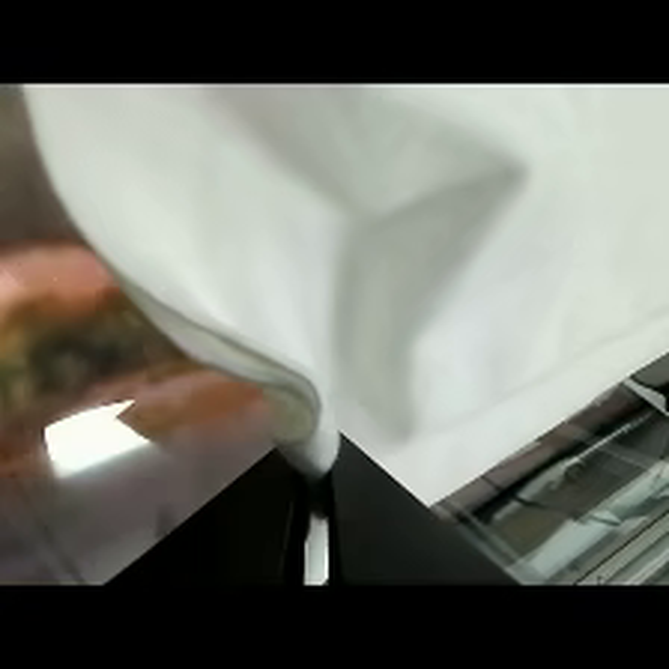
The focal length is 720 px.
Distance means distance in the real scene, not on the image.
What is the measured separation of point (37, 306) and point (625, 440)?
37.8 centimetres

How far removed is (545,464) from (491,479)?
1.81 inches

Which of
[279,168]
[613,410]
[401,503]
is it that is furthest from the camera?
[613,410]

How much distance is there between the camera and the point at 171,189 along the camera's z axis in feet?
0.544

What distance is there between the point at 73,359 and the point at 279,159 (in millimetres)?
71

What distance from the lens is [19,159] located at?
14.3 cm

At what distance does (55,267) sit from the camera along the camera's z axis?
0.517 feet

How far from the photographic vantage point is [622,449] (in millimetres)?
436

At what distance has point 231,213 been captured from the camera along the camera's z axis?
17.8cm

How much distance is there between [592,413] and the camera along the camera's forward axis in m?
0.392

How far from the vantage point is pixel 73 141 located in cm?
14.6

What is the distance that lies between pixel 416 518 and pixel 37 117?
0.343ft

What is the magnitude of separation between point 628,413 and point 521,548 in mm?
102

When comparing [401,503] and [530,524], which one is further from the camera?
[530,524]

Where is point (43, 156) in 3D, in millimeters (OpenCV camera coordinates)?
(-54, -38, 144)

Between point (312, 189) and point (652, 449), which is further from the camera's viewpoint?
point (652, 449)

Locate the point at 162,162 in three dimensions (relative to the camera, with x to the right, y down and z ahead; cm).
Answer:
(-3.3, -4.1, 16.1)

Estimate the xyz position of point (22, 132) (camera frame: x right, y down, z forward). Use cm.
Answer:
(-5.7, -4.2, 14.2)

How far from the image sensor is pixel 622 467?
44.7 centimetres

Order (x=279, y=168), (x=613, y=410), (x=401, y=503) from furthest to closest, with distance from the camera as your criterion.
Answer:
(x=613, y=410) > (x=279, y=168) > (x=401, y=503)

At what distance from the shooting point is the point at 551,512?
0.426m

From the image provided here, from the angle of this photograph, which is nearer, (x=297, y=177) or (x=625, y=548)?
(x=297, y=177)
